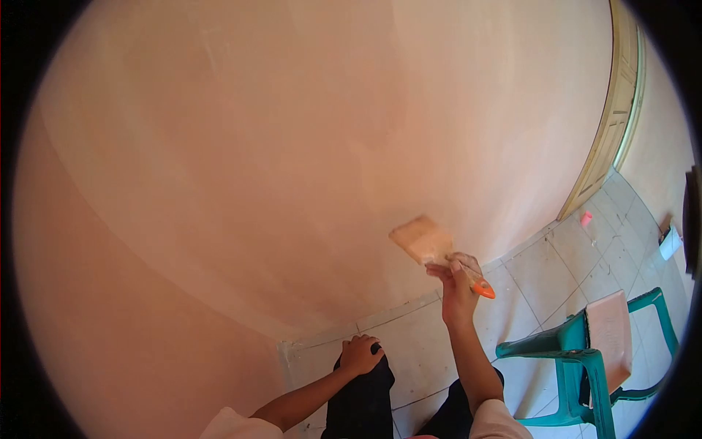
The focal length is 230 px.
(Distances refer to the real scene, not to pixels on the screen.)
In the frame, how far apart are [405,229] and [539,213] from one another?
34.07 inches

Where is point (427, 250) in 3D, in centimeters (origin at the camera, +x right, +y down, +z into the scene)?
(12.3, 4.8, 37.6)

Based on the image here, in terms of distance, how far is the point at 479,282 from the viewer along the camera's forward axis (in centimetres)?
32.3

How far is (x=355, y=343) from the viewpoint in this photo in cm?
59.0

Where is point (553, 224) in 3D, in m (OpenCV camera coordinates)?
(1.213, 0.008, 0.989)

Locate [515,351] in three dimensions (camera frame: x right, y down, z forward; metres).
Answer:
(0.581, 0.473, 0.569)

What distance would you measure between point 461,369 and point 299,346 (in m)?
0.769

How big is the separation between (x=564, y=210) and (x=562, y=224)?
11.9 cm

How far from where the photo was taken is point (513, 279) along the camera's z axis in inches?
35.13

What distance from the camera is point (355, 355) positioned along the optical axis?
0.545 metres

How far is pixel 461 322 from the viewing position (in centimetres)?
33.5

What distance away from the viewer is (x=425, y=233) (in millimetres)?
402

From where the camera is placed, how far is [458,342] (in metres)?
0.351

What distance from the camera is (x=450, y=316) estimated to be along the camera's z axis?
354mm

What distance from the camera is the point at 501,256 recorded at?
37.03 inches
